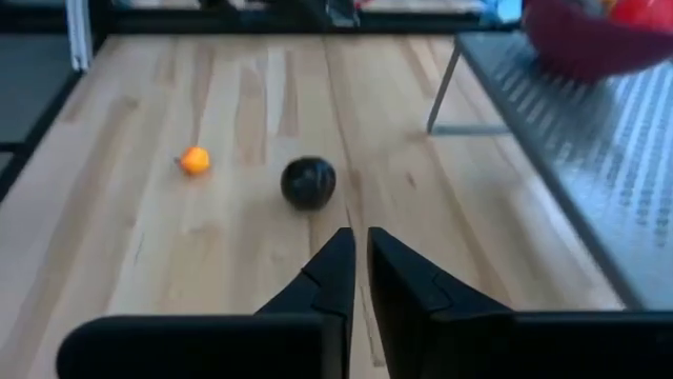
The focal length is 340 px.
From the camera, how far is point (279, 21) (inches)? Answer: Close to 25.1in.
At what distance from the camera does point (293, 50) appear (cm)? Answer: Estimated at 61.5cm.
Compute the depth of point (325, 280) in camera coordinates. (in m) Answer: Estimated at 0.070m.
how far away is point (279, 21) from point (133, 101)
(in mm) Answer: Best guess: 305mm.
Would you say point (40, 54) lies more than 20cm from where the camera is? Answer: yes
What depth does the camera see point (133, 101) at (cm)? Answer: Depth: 48.8cm.
